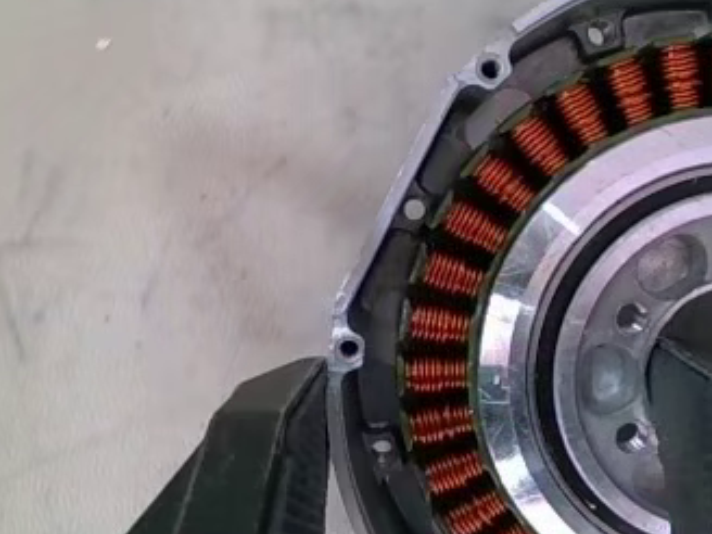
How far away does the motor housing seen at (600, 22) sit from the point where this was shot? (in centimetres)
Close to 11.2 centimetres.
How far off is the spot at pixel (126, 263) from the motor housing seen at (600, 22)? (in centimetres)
Looks like 8.5 centimetres.
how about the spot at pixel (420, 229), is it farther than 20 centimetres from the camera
No.
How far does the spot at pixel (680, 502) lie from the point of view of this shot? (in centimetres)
I'd estimate 9.4 centimetres.
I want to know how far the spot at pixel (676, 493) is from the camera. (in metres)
0.096 metres.
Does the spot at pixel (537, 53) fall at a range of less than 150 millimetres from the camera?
Yes.
